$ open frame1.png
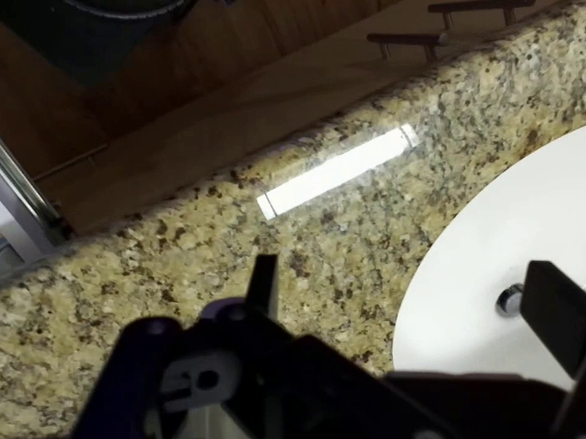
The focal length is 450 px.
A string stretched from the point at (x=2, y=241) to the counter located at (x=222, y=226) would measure 21.4 centimeters.
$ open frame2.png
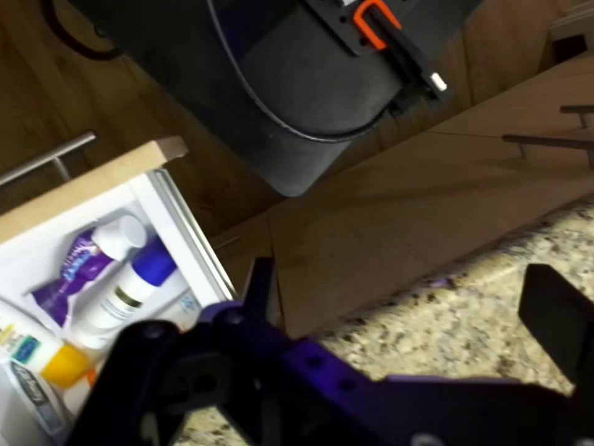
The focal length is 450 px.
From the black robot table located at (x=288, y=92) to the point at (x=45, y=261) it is 28.6 centimeters.
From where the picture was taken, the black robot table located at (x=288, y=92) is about 42.0 centimeters away.
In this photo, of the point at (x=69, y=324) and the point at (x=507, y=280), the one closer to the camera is the point at (x=507, y=280).
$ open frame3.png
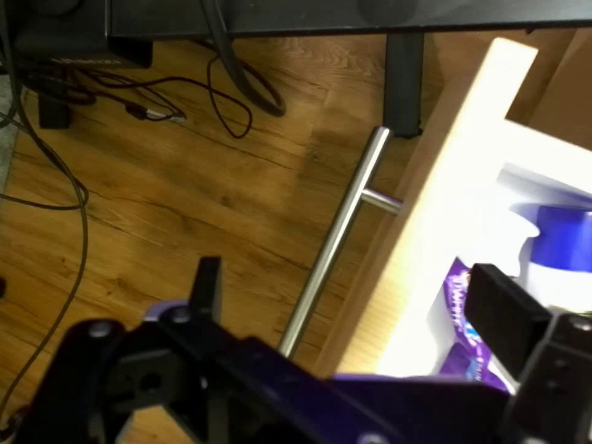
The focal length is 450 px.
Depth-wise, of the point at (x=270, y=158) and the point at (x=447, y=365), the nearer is the point at (x=447, y=365).
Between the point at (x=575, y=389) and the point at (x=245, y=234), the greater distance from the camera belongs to the point at (x=245, y=234).
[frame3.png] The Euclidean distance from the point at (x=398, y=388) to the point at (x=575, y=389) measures 3.2 centimeters.
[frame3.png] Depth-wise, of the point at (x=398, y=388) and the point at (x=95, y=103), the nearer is the point at (x=398, y=388).
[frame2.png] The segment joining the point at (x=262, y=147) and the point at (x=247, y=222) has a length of 68.5 centimeters.
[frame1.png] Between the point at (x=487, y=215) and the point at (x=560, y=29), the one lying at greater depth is the point at (x=487, y=215).
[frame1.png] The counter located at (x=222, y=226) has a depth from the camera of 33.8 centimeters.
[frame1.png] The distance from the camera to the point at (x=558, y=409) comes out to 8.4 centimeters.
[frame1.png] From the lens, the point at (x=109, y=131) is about 110.9 centimeters away.
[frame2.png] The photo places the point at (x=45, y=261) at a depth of 45.5 centimeters.
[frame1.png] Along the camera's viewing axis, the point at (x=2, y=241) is 41.2 centimeters out.
